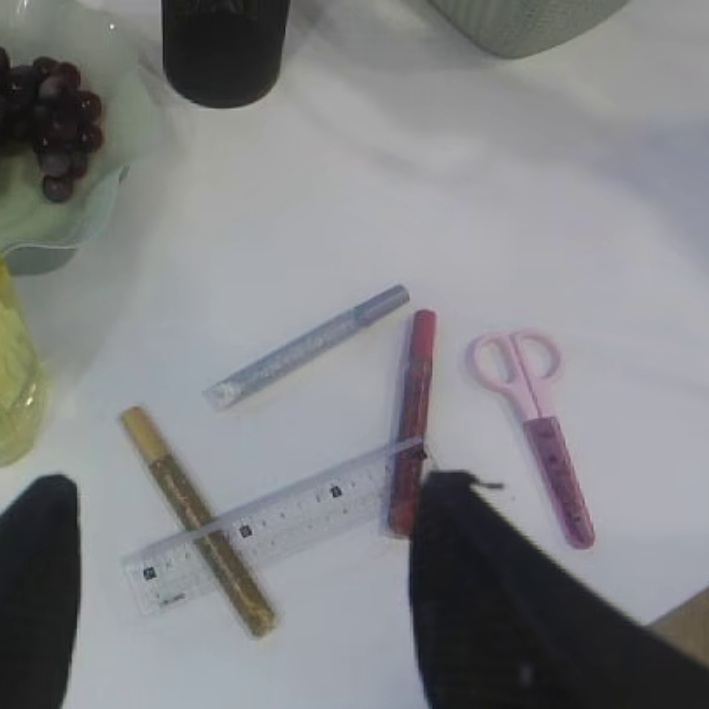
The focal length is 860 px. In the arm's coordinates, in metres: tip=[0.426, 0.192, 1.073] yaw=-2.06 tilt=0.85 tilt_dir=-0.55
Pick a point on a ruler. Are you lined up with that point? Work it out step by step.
Ruler: pixel (273, 524)
Spot straight below the gripper: (192, 689)
Error right in the image ≈ 0.039 m
Error up in the image ≈ 0.076 m
Image right, in the arm's axes = (cos(yaw), sin(yaw)) = (cos(-2.06), sin(-2.06)) = (-0.470, -0.883)
Image up, in the arm's axes = (-sin(yaw), cos(yaw)) = (0.883, -0.470)
Move = error right × image right + error up × image up = 0.039 × (-0.470, -0.883) + 0.076 × (0.883, -0.470) = (0.049, -0.070) m
Goal = tip + move = (0.426, 0.192) + (0.049, -0.070) = (0.475, 0.122) m
Distance to move = √(0.049² + (-0.070)²) = 0.085 m
Lined up (within 0.02 m)? 0.085 ≥ 0.02, so no
